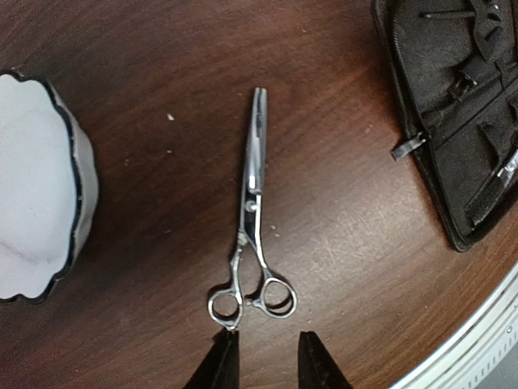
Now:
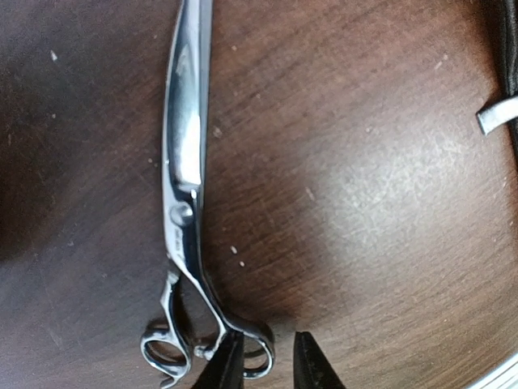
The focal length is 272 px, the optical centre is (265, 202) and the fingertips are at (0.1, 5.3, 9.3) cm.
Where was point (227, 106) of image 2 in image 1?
[271, 154]
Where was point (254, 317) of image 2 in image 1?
[283, 272]
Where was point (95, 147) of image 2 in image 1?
[197, 171]
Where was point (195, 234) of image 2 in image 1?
[255, 217]
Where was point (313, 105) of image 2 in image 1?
[309, 154]
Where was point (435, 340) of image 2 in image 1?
[396, 292]
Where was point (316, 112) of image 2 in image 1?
[310, 157]
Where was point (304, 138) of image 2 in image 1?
[306, 169]
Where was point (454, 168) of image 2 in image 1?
[382, 180]
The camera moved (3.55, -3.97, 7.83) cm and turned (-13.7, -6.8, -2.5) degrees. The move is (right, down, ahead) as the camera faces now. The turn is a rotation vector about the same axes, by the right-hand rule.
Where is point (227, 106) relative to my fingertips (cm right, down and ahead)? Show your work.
Same point in image 1: (271, 154)
Lens distortion: small
With the camera's turn undone = (271, 154) rotated by (13.7, 6.8, 2.5) degrees = (309, 83)
Disparity in x = 309 - 227 = 82 px
Pixels from centre = 309 - 265 = 44 px
Depth = (focal length × move right - pixels from centre × move ahead) / disparity = (272 × 3.55 - 44 × 7.83) / 82 = (965.6 - 344.52) / 82 = 621.08 / 82 = 7.6 cm
Right of the camera = (x - centre x) × depth / focal length = (227 - 265) × 7.6 / 272 = -1.1 cm
Down from the camera = (y - centre y) × depth / focal length = (106 - 202) × 7.6 / 272 = -2.7 cm
From the fingertips = (right, down, depth) - fingertips = (-1.1, -2.7, 7.6) - (0.1, 5.3, 9.3) = (-1.2, -8.0, -1.7) cm
Is that point where the fingertips would close? no
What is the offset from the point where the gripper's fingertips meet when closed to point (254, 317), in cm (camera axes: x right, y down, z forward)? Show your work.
Same point in image 1: (283, 272)
Lens distortion: small
With the camera's turn undone = (283, 272) rotated by (13.7, 6.8, 2.5) degrees = (313, 207)
Disparity in y = 207 - 317 = -110 px
Pixels from centre = 207 - 202 = 5 px
Depth = (focal length × move down - pixels from centre × move ahead) / disparity = (272 × (-3.97) - 5 × 7.83) / (-110) = (-1079.84 - 39.15) / (-110) = -1118.99 / (-110) = 10.2 cm
Right of the camera ≈ -0.5 cm
Down from the camera ≈ 4.6 cm
From the fingertips = (right, down, depth) - fingertips = (-0.5, 4.6, 10.2) - (0.1, 5.3, 9.3) = (-0.6, -0.7, 0.9) cm
Is that point where the fingertips would close? maybe
